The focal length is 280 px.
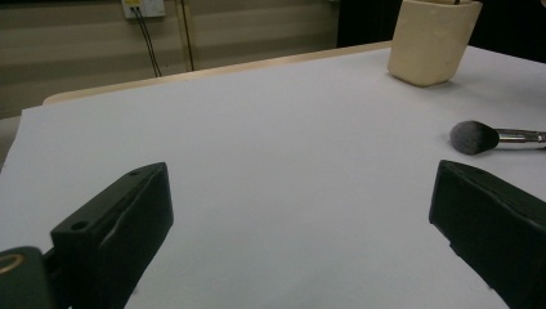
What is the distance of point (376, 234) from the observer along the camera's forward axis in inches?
7.87

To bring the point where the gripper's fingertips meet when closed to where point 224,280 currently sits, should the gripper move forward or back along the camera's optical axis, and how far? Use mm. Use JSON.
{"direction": "forward", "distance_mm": 58}

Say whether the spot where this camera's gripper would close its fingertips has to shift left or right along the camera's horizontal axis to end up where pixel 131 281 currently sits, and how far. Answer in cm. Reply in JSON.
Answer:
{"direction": "left", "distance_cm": 4.6}

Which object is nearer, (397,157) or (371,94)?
(397,157)

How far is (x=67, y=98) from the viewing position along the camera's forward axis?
1.385 ft

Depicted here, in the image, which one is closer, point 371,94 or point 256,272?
point 256,272

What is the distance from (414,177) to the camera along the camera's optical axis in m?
0.250

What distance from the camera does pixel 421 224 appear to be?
0.680 feet

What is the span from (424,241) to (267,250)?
0.363 ft

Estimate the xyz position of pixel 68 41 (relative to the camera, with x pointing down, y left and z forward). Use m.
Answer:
(-0.478, 0.863, 1.170)

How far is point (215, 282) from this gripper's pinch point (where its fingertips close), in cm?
10.1

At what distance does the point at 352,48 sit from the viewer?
0.655 metres

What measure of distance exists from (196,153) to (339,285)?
17.6 centimetres

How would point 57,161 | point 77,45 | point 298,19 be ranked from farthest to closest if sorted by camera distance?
point 298,19 > point 77,45 > point 57,161

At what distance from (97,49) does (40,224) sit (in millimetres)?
1306

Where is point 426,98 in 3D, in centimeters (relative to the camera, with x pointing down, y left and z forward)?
(-7.7, -21.0, 38.0)

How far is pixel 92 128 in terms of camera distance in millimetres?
310

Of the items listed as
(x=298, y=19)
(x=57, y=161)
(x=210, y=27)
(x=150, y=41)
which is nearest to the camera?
(x=57, y=161)

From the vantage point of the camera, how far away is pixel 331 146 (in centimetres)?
28.7

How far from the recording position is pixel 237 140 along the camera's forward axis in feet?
0.962

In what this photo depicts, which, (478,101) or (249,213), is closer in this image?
(249,213)

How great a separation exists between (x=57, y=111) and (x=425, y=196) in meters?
0.415

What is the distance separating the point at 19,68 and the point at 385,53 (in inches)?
54.94

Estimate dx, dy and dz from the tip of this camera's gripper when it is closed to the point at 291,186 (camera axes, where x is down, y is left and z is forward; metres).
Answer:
(0.019, -0.006, 0.126)

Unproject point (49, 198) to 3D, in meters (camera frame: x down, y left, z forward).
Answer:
(0.036, 0.181, 0.224)

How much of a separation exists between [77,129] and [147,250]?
29.8 cm

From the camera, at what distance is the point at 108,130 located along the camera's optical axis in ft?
1.003
